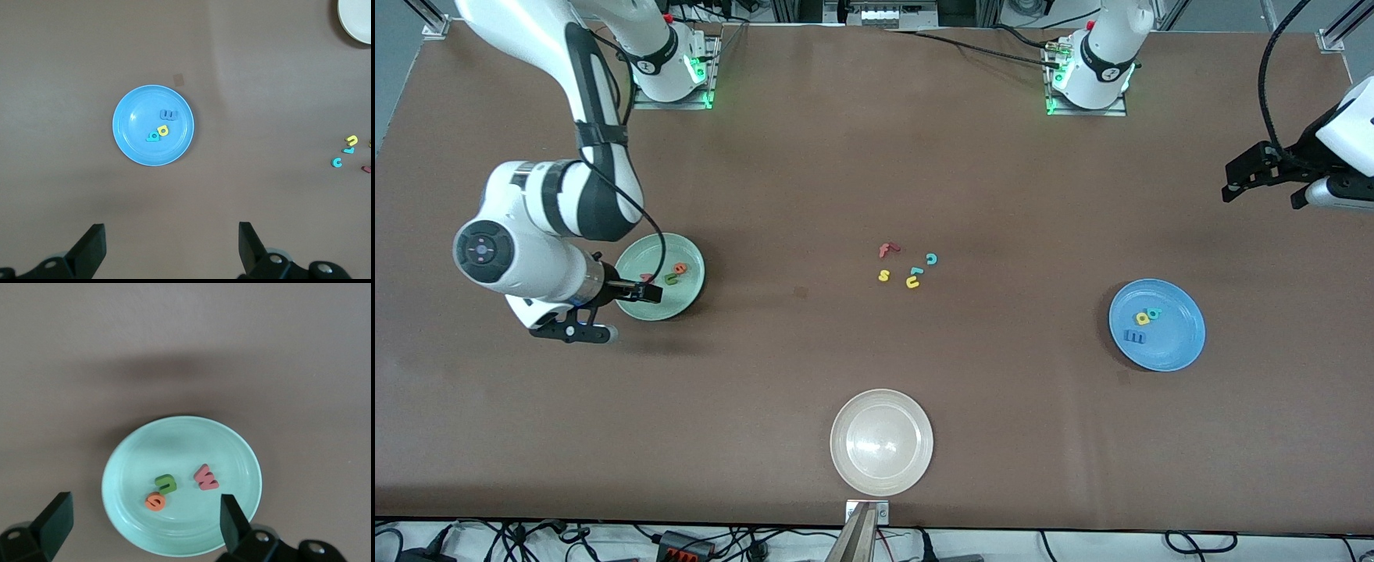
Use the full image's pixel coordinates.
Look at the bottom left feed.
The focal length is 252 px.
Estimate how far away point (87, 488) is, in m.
0.34
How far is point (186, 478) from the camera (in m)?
0.33
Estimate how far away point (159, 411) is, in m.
0.31
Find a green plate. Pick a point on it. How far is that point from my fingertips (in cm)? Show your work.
Where the fingertips would meet: pixel (148, 498), depth ≈ 16.4 cm
Green plate: pixel (229, 444), depth ≈ 31.4 cm
Ahead = object depth - fingertip depth = 31.4 - 16.4 = 15.0 cm
Right of the fingertips ≈ 9.1 cm
Down from the fingertips ≈ -1.3 cm
Distance = sqrt(ahead^2 + right^2 + down^2) = sqrt(15.0^2 + 9.1^2 + (-1.3)^2) = 17.6 cm
